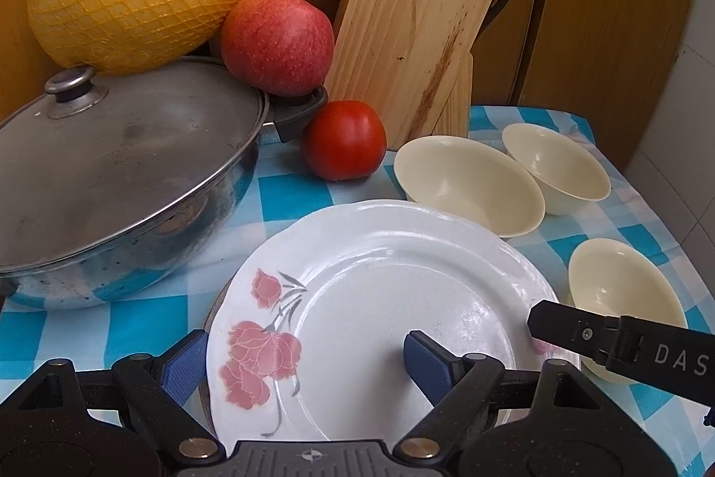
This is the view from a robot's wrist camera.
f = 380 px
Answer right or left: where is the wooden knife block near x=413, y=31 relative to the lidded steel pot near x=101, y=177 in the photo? Right.
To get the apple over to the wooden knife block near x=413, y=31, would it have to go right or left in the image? Right.
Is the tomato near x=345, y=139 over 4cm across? Yes.
